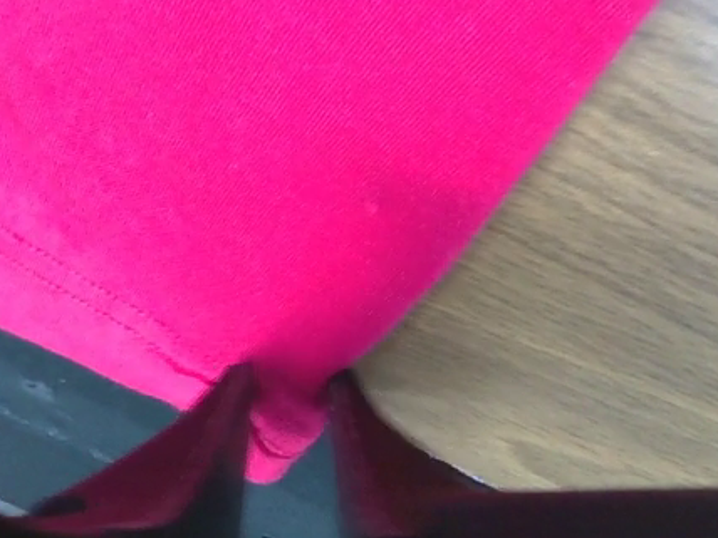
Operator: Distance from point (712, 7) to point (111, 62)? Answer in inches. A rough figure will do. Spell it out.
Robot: Four inches.
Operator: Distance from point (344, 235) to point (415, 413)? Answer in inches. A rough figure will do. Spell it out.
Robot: Two inches.
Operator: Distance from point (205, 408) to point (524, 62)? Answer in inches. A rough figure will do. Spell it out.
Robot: Three inches.
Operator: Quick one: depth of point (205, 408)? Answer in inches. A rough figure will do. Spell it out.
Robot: Four inches.
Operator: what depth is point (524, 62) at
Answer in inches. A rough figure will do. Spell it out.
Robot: Four inches.
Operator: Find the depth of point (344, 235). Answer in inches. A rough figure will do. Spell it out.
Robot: Five inches.
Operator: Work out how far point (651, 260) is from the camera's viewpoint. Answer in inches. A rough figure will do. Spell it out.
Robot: Five inches.
